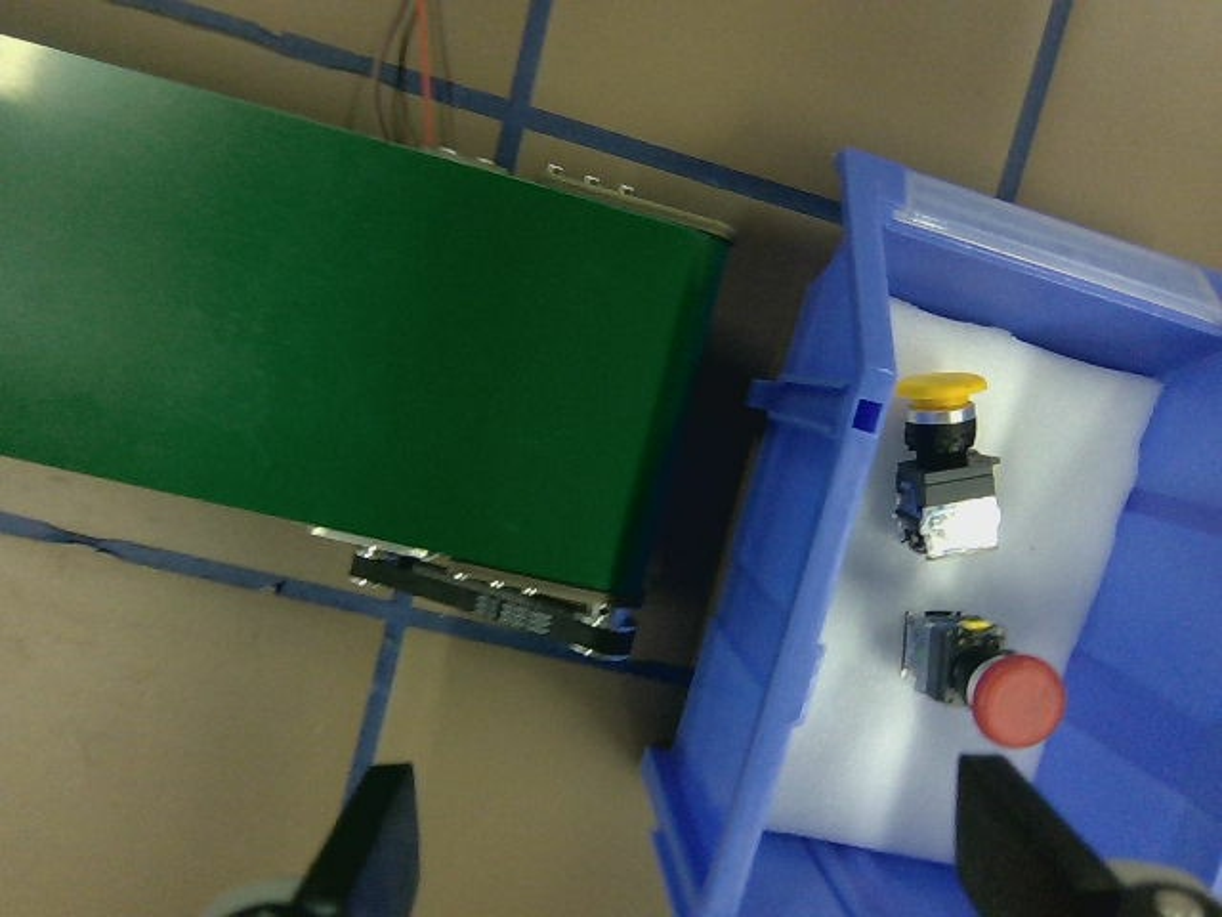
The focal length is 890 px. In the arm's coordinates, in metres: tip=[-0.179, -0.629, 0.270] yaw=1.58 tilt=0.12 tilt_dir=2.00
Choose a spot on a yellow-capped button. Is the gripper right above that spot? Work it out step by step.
Yellow-capped button: pixel (930, 390)
Spot straight below the gripper: (592, 572)
Offset right in the picture ≈ 0.147 m
Offset up in the picture ≈ 0.071 m
Picture right, in the arm's axes = (cos(yaw), sin(yaw)) = (cos(1.58), sin(1.58)) = (-0.009, 1.000)
Picture up, in the arm's axes = (-sin(yaw), cos(yaw)) = (-1.000, -0.009)
Move = offset right * picture right + offset up * picture up = 0.147 * (-0.009, 1.000) + 0.071 * (-1.000, -0.009) = (-0.072, 0.146) m
New position = tip + move = (-0.179, -0.629) + (-0.072, 0.146) = (-0.251, -0.483) m
Distance to move = sqrt((-0.072)^2 + 0.146^2) = 0.163 m
Lined up (within 0.02 m)? 0.163 >= 0.02, so no
